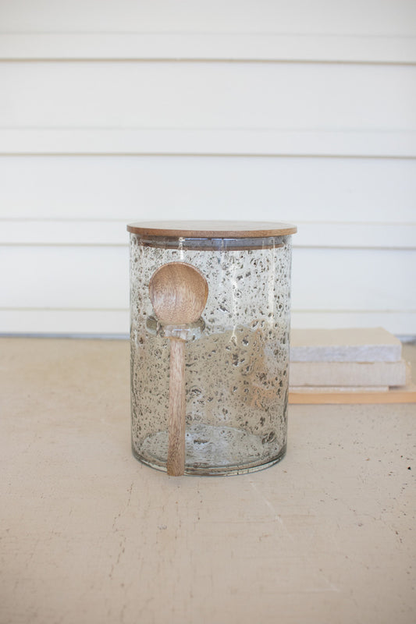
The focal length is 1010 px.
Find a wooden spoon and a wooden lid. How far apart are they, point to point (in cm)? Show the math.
Wooden spoon: at (177, 310), depth ≈ 86.0 cm
Wooden lid: at (211, 228), depth ≈ 85.7 cm
Difference across the image ≈ 7.6 cm
Depth difference = 86.0 - 85.7 = 0.3 cm
Distance = √(difference across the image² + depth difference²) = √(7.6² + 0.3²) = 7.6 cm
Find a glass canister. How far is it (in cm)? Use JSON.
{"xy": [214, 345], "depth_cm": 89.1}
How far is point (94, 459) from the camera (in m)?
0.922
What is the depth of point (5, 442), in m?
0.959
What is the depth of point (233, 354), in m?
0.888
